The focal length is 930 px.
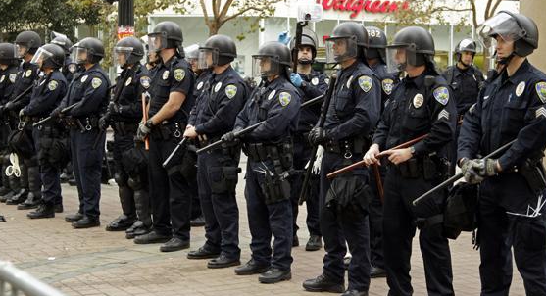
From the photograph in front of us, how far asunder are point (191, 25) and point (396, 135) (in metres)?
28.0

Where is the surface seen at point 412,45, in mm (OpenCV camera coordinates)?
(986, -726, 6557)

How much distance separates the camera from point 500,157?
5.65 meters

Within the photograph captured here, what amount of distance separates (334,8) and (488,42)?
31.2 meters

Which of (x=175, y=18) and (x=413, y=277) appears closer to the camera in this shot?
(x=413, y=277)

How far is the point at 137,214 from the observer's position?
1031cm

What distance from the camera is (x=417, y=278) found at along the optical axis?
7.94 meters

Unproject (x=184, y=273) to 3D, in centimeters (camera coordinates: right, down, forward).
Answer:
(-78, 111, 820)

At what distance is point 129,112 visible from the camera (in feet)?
32.9

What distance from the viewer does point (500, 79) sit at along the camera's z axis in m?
5.86

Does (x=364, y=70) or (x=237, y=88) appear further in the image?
(x=237, y=88)

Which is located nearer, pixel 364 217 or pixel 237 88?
pixel 364 217

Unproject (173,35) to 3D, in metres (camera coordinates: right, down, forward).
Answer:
(-1.03, -1.15, 9.51)

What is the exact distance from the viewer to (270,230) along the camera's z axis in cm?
817

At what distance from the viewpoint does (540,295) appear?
18.3 ft

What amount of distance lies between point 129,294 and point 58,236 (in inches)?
123

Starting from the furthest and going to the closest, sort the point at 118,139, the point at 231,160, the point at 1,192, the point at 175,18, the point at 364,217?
the point at 175,18 > the point at 1,192 > the point at 118,139 > the point at 231,160 > the point at 364,217

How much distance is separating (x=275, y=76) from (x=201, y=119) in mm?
1009

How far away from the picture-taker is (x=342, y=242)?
7384 mm

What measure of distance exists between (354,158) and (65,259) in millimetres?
3341

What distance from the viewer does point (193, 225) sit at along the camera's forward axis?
35.9 ft

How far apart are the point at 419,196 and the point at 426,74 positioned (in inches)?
35.4

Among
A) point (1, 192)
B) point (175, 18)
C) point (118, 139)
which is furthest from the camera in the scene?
point (175, 18)
